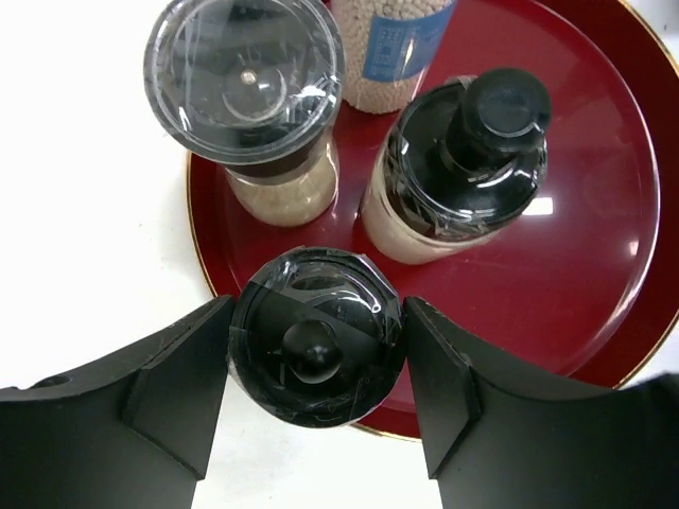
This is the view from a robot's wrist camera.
Projected onto the approach axis, the distance from the fingertips to the black-lidded jar located at <244, 74> comes to 4.1 centimeters.
In this image, the round red tray located at <571, 291> sits on the gripper's right.
Relative to the end effector, the black-lidded jar located at <244, 74> falls on the left.
The lateral correction needed for the blue label located at <401, 45> is to the right.
